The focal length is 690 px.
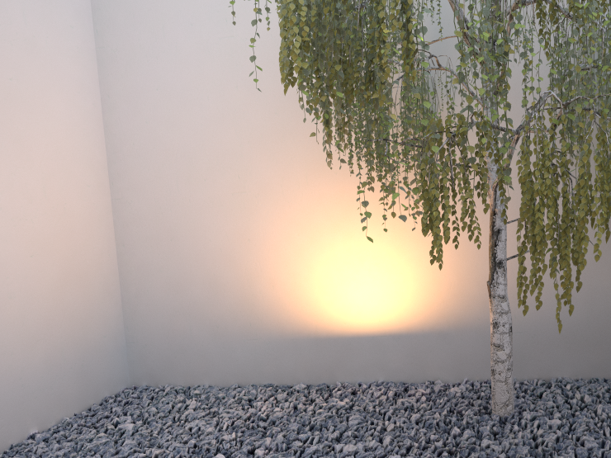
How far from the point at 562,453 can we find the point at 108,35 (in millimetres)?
3482

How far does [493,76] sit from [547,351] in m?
1.96

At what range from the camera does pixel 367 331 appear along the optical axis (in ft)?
13.3

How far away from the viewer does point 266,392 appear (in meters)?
4.15

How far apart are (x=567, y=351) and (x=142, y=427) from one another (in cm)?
226

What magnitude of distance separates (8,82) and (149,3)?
2.99 feet

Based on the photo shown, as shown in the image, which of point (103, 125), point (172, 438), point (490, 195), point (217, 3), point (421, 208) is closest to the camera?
point (490, 195)

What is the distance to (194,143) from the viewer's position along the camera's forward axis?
4.35 meters

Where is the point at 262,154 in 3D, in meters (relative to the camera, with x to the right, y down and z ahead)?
(-0.24, -0.42, 4.21)

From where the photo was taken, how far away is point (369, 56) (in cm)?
244

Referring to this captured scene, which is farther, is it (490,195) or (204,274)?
(204,274)

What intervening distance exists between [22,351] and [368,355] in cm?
174

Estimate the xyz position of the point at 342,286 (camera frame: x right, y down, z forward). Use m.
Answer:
(0.22, 0.34, 4.10)

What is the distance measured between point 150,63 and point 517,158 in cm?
220

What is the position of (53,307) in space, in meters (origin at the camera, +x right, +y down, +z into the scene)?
(-1.28, 0.42, 4.09)

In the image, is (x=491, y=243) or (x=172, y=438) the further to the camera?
(x=172, y=438)

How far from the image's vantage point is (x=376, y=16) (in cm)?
237

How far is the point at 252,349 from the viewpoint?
434 cm

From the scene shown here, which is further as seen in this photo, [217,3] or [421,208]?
[217,3]

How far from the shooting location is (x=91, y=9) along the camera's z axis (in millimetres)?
4504

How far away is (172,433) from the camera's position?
365 centimetres

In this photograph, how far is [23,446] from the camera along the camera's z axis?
12.3 ft

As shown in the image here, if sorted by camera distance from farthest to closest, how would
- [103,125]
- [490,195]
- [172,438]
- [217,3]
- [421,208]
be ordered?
[103,125] > [217,3] > [421,208] > [172,438] > [490,195]
